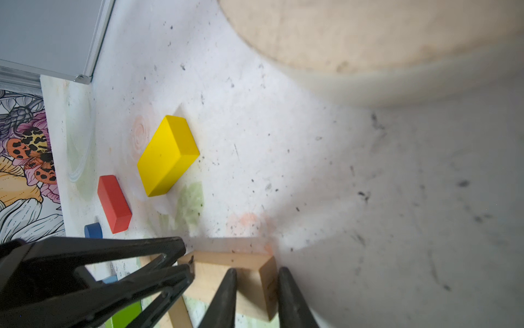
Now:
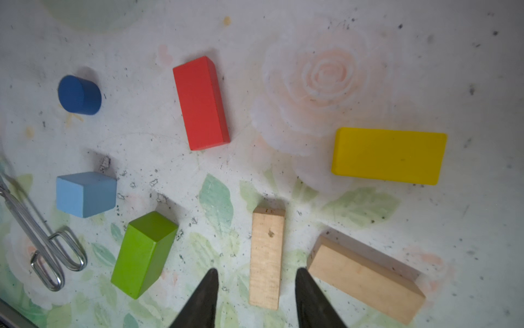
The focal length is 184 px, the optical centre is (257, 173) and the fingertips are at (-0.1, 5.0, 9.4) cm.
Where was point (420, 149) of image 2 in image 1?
[162, 138]
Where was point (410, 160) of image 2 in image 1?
[162, 150]
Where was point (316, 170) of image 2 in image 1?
[160, 199]
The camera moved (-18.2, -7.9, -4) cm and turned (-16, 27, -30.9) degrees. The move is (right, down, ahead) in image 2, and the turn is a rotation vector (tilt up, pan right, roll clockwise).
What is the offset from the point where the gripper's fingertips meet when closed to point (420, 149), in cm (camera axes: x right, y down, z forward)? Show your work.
Same point in image 1: (162, 138)
Lens distortion: small
Without the rotation = (162, 138) rotated by (16, -27, 30.9) degrees = (52, -67)
Shift in x = 52 - 420 = -368 px
Pixels from centre = 52 - 257 = -205 px
Depth = (focal length * move right - pixels from centre * move ahead) / shift = (184 * (-18.2) - (-205) * (-4)) / (-368) = (-3348.8 - 820) / (-368) = -4168.8 / (-368) = 11.3 cm
Right of the camera = (x - centre x) * depth / focal length = (420 - 257) * 11.3 / 184 = 10.0 cm
Down from the camera = (y - centre y) * depth / focal length = (149 - 173) * 11.3 / 184 = -1.5 cm
Offset = (right, down, depth) - fingertips = (10.0, -1.5, 11.3) - (-0.1, 5.0, 9.4) = (10.1, -6.5, 1.9) cm
Would the fingertips close on that exact spot? no
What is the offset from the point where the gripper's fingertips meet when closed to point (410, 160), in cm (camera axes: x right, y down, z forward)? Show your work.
Same point in image 1: (162, 150)
Lens distortion: small
Without the rotation = (162, 150) rotated by (16, -27, 30.9) degrees = (44, -46)
Shift in x = 44 - 410 = -366 px
Pixels from centre = 44 - 257 = -213 px
Depth = (focal length * move right - pixels from centre * move ahead) / shift = (184 * (-18.2) - (-213) * (-4)) / (-366) = (-3348.8 - 852) / (-366) = -4200.8 / (-366) = 11.5 cm
Right of the camera = (x - centre x) * depth / focal length = (410 - 257) * 11.5 / 184 = 9.6 cm
Down from the camera = (y - centre y) * depth / focal length = (160 - 173) * 11.5 / 184 = -0.8 cm
Offset = (right, down, depth) - fingertips = (9.6, -0.8, 11.5) - (-0.1, 5.0, 9.4) = (9.7, -5.8, 2.1) cm
Would the fingertips close on that exact spot? no
